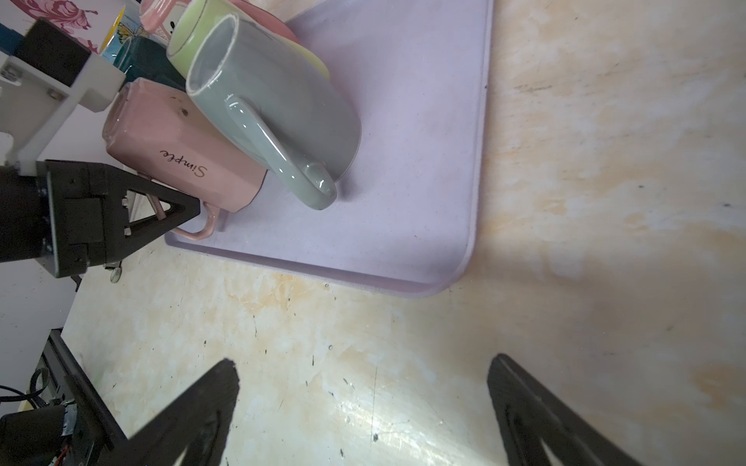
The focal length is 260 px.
What distance along the pointing axis separates the jaws from the purple tray at (403, 161), in metres?
Answer: 0.124
In the left-right direction, how far is the pink mug at (182, 161) from the fingers, in metres?
Answer: left by 0.155
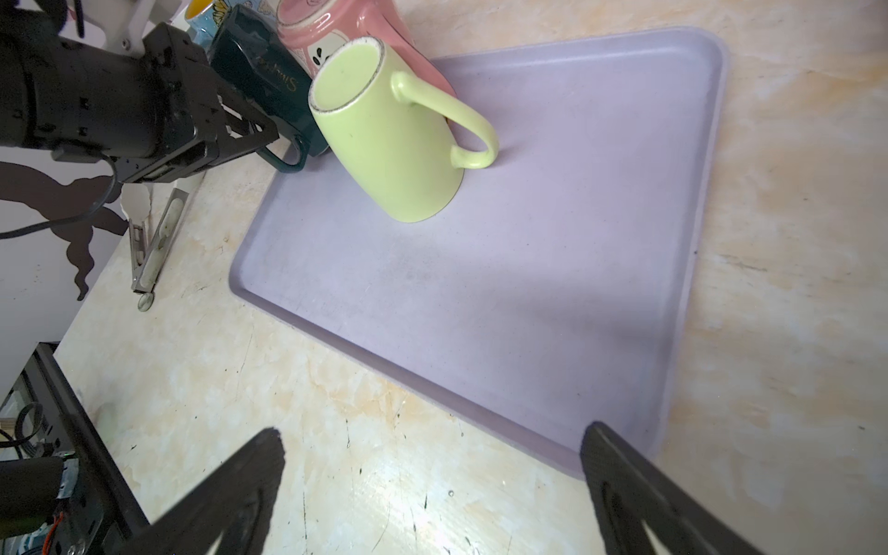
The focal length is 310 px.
What distance along the pointing axis separates the jaws from the light green mug at (385, 135), in metres?
Answer: 0.149
In the left-right direction, how far is the light green mug at (385, 135) from the fingers, in metres?
Answer: left by 0.032
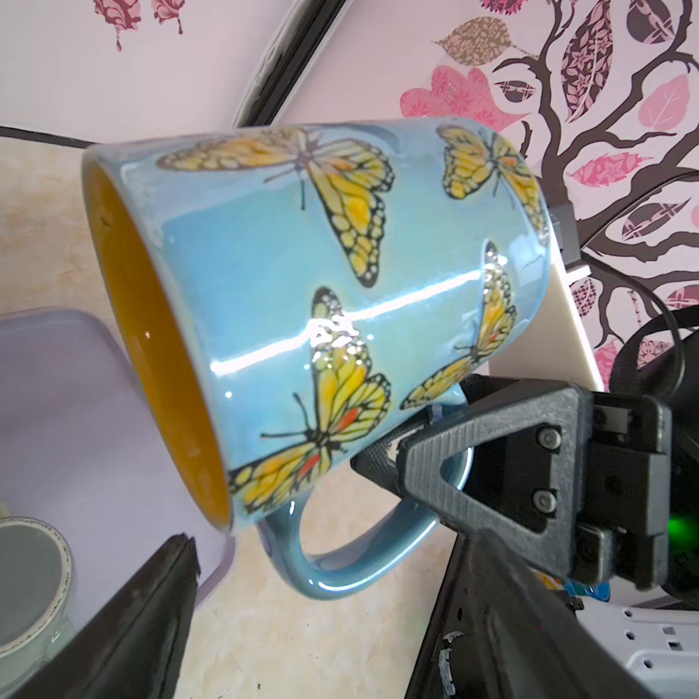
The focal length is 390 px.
What distance along the pointing axis separates the jaws from the blue mug at (339, 303), in metres?
Answer: 0.011
In the left-right direction, how far is the blue mug at (339, 303) from the fingers, in metres?
Answer: right by 0.002
